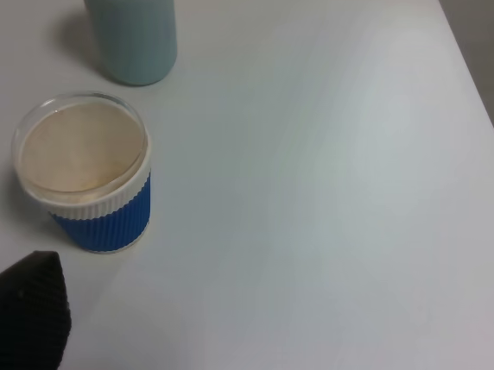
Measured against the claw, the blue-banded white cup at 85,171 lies left.
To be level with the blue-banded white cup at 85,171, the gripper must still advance 8 inches.
